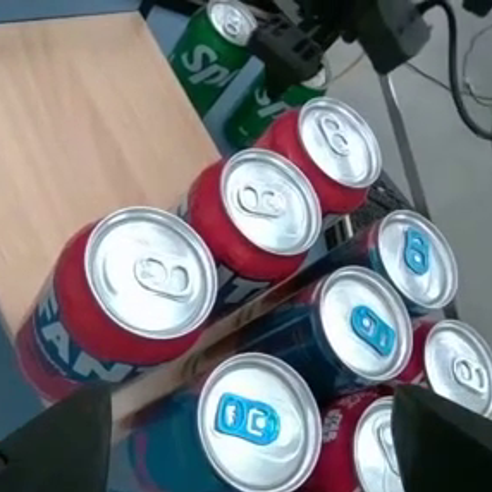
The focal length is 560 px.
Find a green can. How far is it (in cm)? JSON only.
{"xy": [210, 54], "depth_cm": 51.3}
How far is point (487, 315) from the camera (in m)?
2.15
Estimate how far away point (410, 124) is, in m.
2.35
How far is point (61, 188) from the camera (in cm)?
33.9
